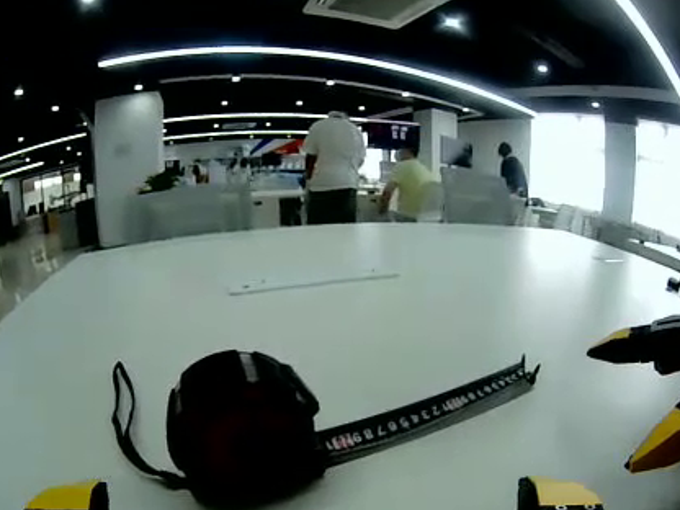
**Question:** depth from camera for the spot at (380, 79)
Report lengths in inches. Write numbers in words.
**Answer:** one hundred ninety-one inches

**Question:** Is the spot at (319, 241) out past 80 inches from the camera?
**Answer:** nope

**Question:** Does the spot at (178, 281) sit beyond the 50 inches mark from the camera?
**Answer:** nope

